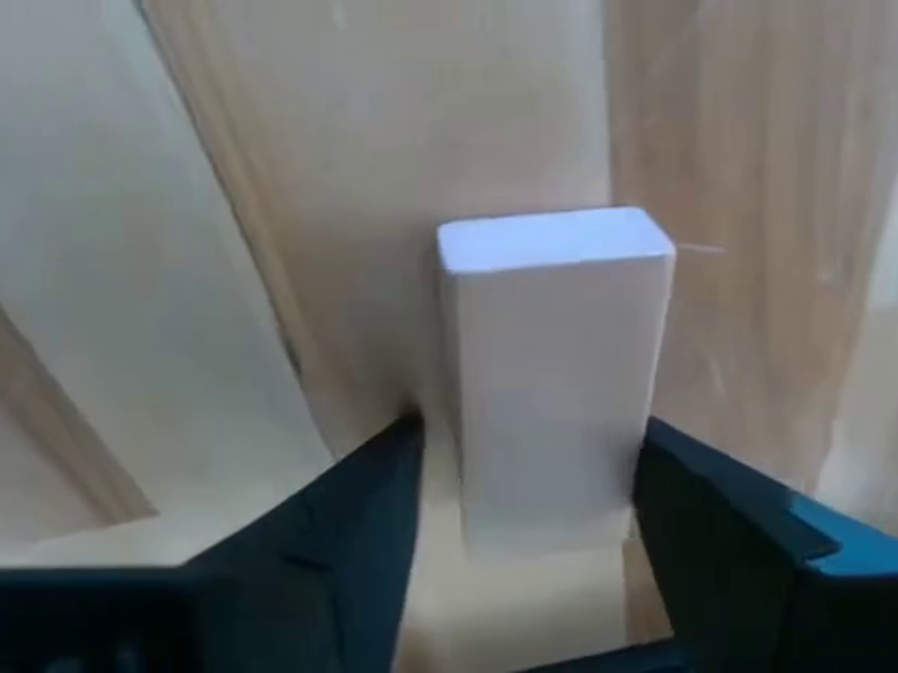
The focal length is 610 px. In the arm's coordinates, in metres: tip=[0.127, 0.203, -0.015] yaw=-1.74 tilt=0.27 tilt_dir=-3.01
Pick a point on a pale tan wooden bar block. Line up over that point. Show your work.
Pale tan wooden bar block: at (554, 356)
Going straight down, the gripper lands at: (529, 441)
Offset right in the image ≈ -0.001 m
Offset up in the image ≈ 0.027 m
Image right, in the arm's axes = (cos(yaw), sin(yaw)) = (cos(-1.74), sin(-1.74)) = (-0.168, -0.986)
Image up, in the arm's axes = (-sin(yaw), cos(yaw)) = (0.986, -0.168)
Move = offset right × image right + offset up × image up = -0.001 × (-0.168, -0.986) + 0.027 × (0.986, -0.168) = (0.027, -0.004) m
Goal = tip + move = (0.127, 0.203) + (0.027, -0.004) = (0.154, 0.199) m
Length of the move = √(0.027² + (-0.004)²) = 0.027 m
Lined up before moving (within 0.02 m)? 0.027 ≥ 0.02, so no
